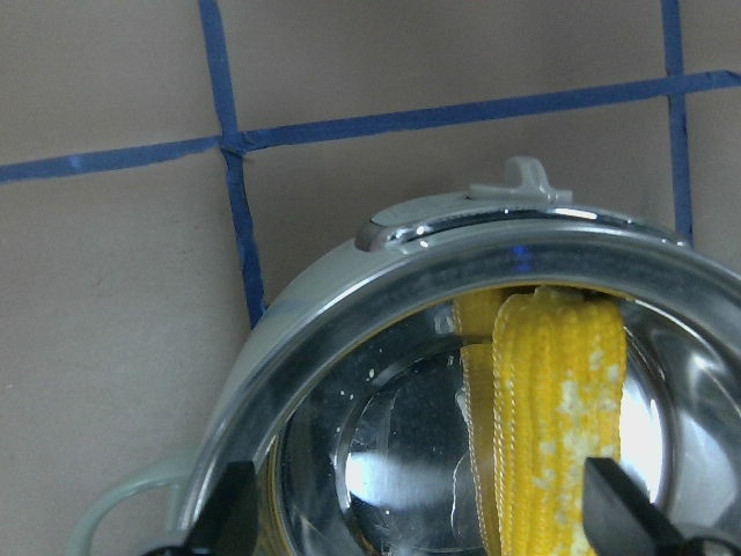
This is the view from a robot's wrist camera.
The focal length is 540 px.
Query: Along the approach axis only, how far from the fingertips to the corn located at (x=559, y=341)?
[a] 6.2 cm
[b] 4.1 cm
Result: b
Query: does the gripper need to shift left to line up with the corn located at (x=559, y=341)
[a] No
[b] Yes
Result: a
